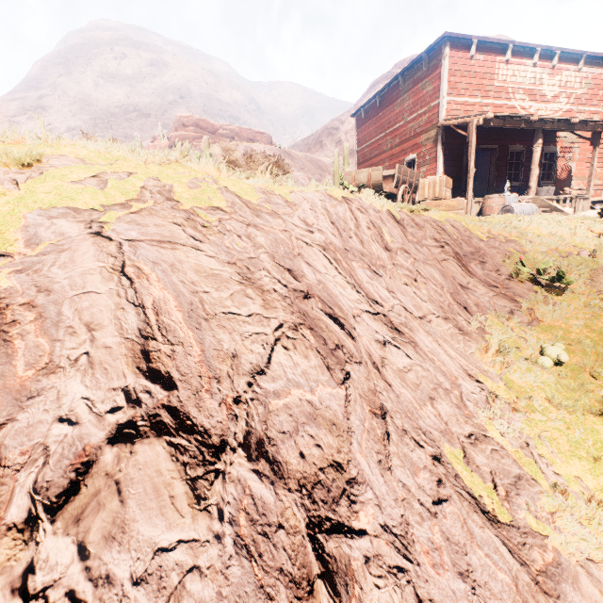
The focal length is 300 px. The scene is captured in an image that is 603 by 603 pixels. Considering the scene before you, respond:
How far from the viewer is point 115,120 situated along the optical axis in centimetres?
6800

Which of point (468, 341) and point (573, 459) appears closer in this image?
point (573, 459)

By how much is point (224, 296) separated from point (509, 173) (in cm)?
2480

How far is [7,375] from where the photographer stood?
1.05 meters

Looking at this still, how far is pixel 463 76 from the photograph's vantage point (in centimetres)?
1219

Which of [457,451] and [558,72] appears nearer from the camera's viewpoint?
[457,451]

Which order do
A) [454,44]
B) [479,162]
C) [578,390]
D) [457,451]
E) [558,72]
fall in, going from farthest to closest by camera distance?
[479,162], [558,72], [454,44], [578,390], [457,451]

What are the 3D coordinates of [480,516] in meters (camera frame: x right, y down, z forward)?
(1.04, 1.25, 1.75)

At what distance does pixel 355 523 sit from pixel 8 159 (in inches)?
141

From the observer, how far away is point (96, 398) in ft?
3.66

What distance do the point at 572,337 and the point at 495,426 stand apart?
2.72 meters

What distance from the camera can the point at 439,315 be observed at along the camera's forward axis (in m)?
4.08

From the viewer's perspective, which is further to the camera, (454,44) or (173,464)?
(454,44)

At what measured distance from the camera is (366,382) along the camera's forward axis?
80.5 inches

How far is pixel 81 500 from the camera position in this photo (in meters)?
0.91

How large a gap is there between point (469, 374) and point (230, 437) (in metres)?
2.92

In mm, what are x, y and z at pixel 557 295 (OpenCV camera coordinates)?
(4255, -102, 5016)

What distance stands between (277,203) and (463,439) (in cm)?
332

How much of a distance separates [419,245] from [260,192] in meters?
2.99

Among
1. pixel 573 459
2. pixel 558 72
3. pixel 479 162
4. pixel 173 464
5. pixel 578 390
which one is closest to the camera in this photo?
pixel 173 464

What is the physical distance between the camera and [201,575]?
0.91 metres

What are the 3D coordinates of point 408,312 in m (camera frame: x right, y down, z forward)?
(1.31, 0.13, 3.68)

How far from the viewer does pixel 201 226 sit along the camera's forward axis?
8.30 feet
